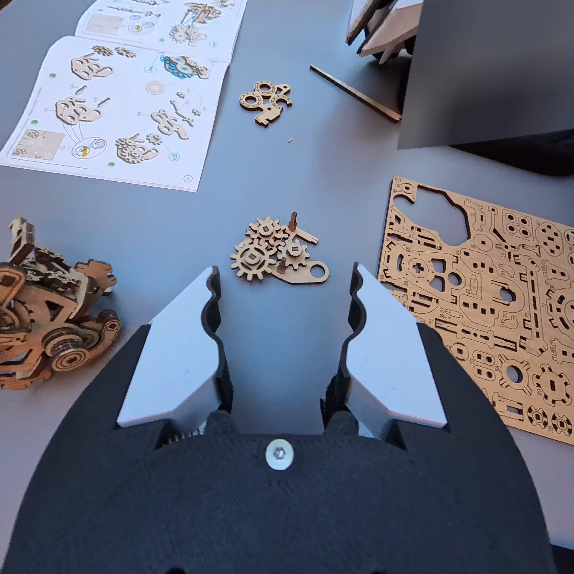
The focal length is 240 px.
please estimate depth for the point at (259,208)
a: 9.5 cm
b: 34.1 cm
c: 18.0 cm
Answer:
c: 18.0 cm
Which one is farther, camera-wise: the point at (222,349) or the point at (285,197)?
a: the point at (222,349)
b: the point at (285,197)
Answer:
b: the point at (285,197)
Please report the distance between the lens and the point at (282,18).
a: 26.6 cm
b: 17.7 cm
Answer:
a: 26.6 cm
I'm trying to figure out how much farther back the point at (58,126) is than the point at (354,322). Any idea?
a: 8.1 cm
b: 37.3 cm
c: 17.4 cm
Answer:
a: 8.1 cm
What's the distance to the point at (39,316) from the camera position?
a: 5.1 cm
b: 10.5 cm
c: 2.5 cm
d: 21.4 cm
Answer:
b: 10.5 cm
